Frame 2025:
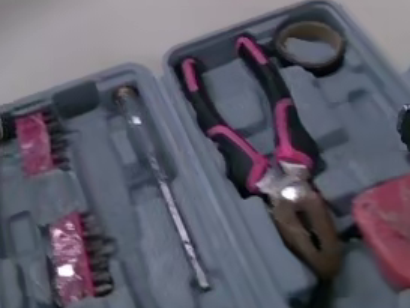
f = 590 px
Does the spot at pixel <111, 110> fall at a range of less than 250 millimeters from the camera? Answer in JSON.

{"value": false}

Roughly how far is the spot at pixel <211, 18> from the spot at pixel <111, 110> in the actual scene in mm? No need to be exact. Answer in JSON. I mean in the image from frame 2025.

{"value_mm": 99}

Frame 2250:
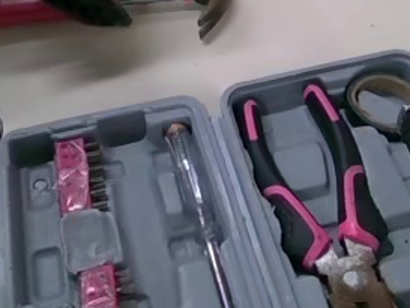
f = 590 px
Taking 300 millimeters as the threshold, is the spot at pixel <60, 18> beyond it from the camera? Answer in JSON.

{"value": true}

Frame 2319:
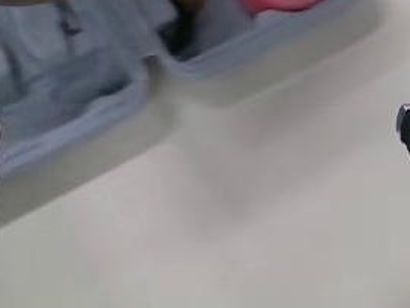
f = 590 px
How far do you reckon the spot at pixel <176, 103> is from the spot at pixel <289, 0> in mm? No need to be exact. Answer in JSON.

{"value_mm": 72}

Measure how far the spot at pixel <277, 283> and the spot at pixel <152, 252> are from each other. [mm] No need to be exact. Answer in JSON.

{"value_mm": 53}

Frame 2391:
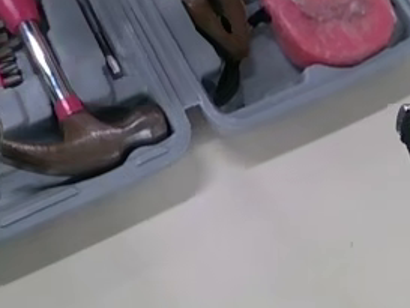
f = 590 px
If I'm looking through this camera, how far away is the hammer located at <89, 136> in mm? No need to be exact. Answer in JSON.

{"value_mm": 253}

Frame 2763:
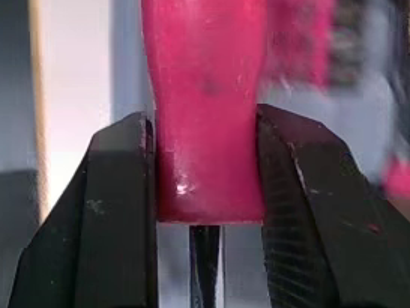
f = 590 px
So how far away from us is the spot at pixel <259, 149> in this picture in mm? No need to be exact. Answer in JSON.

{"value_mm": 90}

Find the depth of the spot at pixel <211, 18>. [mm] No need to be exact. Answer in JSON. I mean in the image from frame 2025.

{"value_mm": 400}

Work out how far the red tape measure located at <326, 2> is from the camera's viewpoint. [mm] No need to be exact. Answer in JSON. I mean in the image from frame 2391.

{"value_mm": 283}

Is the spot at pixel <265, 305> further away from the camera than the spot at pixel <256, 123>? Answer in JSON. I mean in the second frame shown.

{"value": false}

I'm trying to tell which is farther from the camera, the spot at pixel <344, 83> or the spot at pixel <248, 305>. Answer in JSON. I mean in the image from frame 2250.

{"value": "spot at pixel <344, 83>"}

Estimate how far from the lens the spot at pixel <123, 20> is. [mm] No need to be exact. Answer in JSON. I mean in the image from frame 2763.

{"value_mm": 151}

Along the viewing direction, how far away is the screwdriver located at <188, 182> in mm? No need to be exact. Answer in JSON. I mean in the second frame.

{"value_mm": 314}

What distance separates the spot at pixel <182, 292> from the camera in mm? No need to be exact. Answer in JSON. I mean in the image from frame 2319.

{"value_mm": 250}

